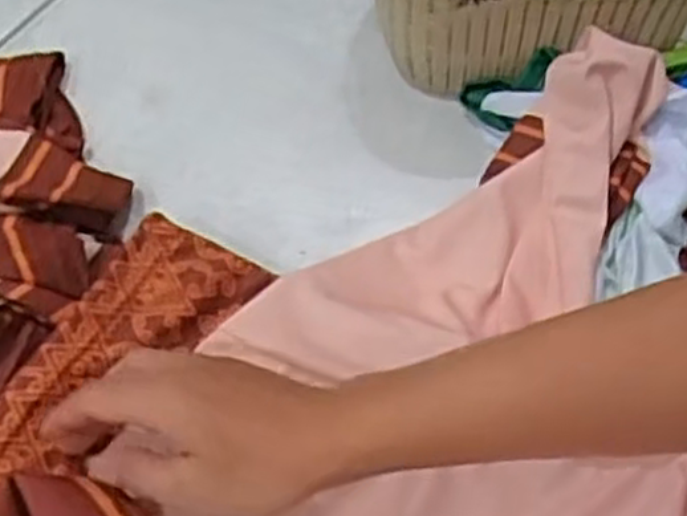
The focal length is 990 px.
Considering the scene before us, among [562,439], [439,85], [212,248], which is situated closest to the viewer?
[562,439]

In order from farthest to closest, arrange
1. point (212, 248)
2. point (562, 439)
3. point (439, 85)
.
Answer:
point (439, 85) > point (212, 248) > point (562, 439)

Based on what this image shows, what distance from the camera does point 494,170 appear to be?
684 millimetres

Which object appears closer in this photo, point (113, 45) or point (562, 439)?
point (562, 439)

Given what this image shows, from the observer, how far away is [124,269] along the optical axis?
0.611 meters

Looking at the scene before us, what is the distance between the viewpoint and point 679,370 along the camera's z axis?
40.5 centimetres

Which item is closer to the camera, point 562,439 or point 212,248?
point 562,439

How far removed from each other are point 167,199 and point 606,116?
11.88 inches

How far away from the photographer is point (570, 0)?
0.676m

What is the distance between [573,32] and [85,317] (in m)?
0.389

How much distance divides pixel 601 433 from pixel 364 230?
28.8 cm

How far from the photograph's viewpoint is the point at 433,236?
657mm

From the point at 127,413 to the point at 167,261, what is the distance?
15.9 cm

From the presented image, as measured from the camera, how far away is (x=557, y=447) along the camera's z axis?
44.2cm

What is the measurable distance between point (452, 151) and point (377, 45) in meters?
0.128

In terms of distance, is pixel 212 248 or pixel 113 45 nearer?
pixel 212 248

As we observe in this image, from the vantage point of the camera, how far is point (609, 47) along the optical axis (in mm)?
640

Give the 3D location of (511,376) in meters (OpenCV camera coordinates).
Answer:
(0.075, 0.052, 0.436)

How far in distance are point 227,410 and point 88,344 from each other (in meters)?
0.147

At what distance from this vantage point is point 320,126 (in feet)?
2.478

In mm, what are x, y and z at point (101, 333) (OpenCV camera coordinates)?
(-137, 43, 590)

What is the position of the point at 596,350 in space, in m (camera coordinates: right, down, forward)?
(0.110, 0.040, 0.424)

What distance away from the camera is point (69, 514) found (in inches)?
20.26
